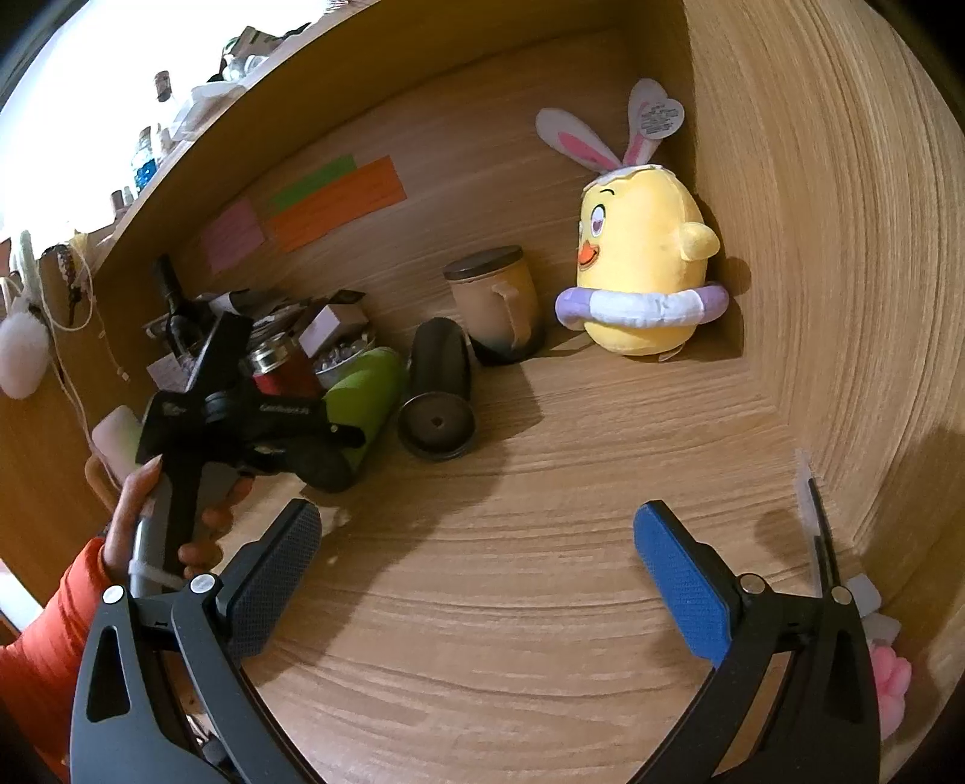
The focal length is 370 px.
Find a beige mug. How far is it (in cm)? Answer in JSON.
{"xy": [496, 303], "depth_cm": 36.6}
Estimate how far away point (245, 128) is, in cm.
22.9
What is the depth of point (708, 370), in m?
0.281
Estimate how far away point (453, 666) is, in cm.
15.1
